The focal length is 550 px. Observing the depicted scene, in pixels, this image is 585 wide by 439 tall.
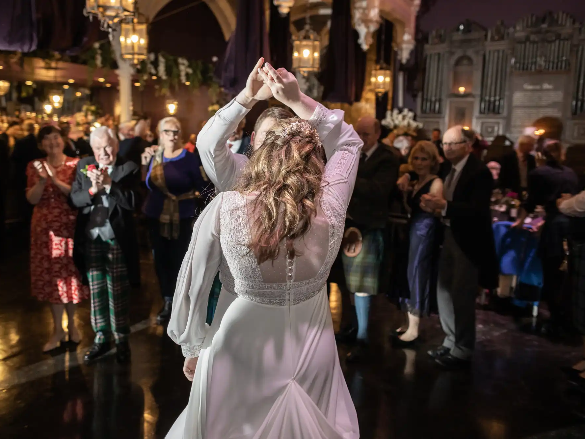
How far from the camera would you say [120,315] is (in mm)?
3545

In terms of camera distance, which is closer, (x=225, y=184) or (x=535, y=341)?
(x=225, y=184)

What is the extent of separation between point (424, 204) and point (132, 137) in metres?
4.06

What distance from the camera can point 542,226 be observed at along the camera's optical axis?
4.53m

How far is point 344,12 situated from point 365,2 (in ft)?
12.9

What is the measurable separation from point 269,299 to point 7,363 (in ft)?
8.62

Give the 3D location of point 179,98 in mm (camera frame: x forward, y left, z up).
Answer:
(12668, 2635, 2810)

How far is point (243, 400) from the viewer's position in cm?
176

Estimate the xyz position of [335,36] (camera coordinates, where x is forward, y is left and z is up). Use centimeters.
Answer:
(688, -54, 230)

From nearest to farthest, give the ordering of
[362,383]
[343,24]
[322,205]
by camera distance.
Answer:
[322,205] → [362,383] → [343,24]

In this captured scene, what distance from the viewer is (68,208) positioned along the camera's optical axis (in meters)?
3.68

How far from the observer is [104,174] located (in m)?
3.35

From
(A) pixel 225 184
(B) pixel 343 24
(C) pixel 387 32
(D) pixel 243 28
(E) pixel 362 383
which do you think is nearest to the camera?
(A) pixel 225 184

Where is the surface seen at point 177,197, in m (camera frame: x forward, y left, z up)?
(4.20, 0.89, 0.17)

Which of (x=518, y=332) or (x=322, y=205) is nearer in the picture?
(x=322, y=205)

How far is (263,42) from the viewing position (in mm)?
5158

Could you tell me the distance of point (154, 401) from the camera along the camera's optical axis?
310cm

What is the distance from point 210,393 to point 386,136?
775cm

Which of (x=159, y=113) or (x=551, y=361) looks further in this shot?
(x=159, y=113)

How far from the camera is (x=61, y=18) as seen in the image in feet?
13.0

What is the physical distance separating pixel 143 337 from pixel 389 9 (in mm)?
9881

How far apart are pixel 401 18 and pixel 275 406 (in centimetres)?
1247

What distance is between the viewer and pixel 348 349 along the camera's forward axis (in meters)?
4.01
